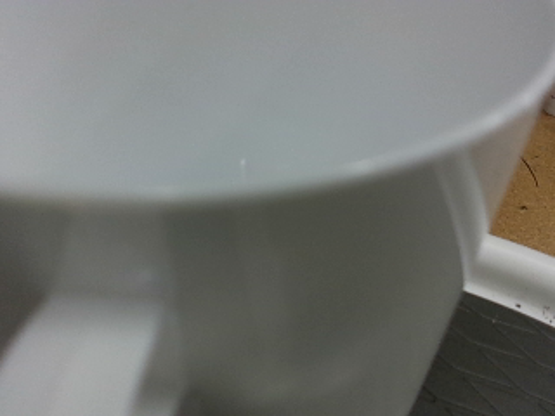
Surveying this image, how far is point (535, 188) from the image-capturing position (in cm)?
55.4
